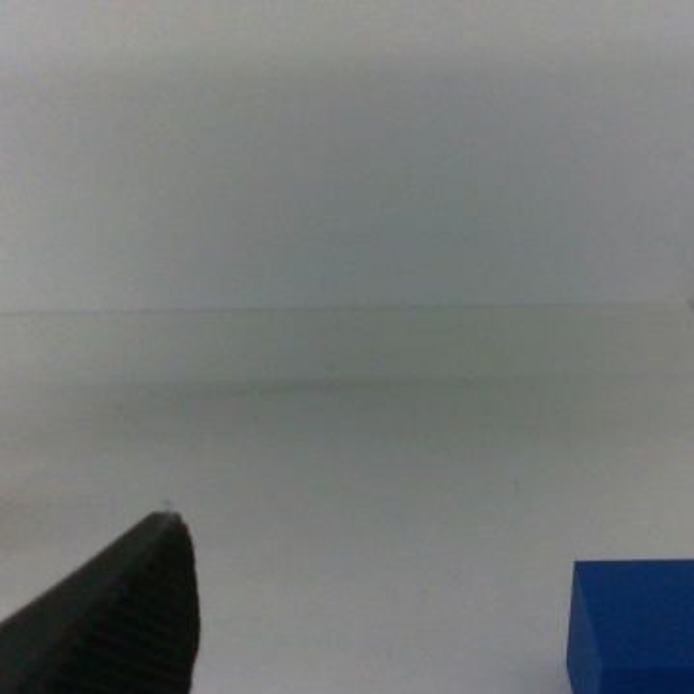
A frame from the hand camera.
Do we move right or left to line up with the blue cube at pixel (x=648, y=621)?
right

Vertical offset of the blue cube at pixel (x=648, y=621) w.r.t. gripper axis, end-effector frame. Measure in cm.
down: 10.7

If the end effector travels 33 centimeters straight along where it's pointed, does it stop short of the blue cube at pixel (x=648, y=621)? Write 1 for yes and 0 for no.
0

